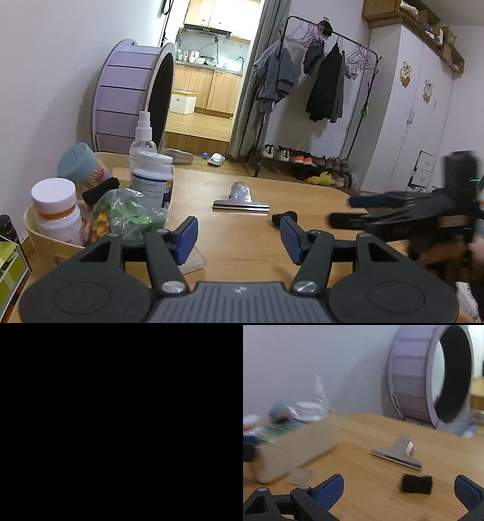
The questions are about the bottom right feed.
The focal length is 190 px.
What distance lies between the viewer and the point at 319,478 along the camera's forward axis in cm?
29.7

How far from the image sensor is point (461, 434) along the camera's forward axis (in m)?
1.392

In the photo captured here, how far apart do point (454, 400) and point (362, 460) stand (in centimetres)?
143.4

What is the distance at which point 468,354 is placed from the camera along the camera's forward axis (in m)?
1.352

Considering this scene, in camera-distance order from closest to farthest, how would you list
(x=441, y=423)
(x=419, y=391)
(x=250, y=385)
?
(x=250, y=385) → (x=419, y=391) → (x=441, y=423)

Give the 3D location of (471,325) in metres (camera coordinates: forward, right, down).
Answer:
(2.114, 1.416, -1.375)

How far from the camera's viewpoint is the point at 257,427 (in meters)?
0.331

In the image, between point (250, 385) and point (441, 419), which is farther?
point (441, 419)

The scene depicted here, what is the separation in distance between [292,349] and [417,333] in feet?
2.283

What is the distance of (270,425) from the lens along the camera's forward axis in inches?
12.40

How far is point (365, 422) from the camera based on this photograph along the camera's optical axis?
1.600ft

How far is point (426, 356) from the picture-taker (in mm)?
937

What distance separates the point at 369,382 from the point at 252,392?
28.16 inches

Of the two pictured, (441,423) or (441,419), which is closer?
(441,423)

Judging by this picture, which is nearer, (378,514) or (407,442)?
(378,514)

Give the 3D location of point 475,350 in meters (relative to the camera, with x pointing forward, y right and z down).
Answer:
(2.364, 1.605, -1.099)

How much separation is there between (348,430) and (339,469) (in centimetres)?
15.2

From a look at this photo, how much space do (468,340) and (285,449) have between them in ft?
4.879

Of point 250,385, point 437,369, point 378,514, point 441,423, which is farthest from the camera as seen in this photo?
point 437,369

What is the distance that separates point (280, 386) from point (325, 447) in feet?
2.131

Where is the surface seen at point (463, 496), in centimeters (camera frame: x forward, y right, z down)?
(11.1, 6.6, 5.0)

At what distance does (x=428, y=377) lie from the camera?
3.132 ft

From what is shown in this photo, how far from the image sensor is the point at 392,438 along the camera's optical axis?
1.274 ft
